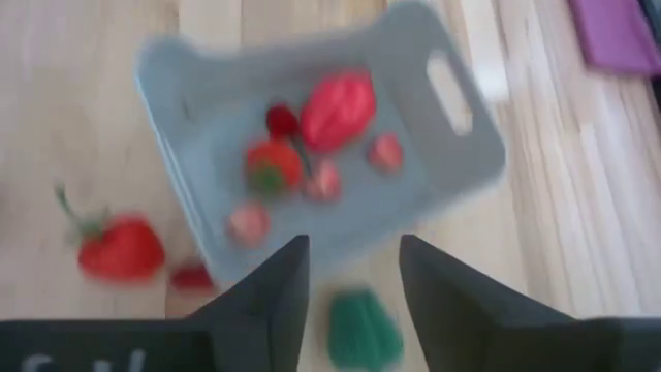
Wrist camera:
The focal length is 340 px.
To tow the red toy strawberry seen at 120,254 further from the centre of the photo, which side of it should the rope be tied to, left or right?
left
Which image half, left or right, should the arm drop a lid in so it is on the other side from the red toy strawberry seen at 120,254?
right
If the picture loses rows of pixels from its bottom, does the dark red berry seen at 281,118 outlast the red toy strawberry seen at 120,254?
yes
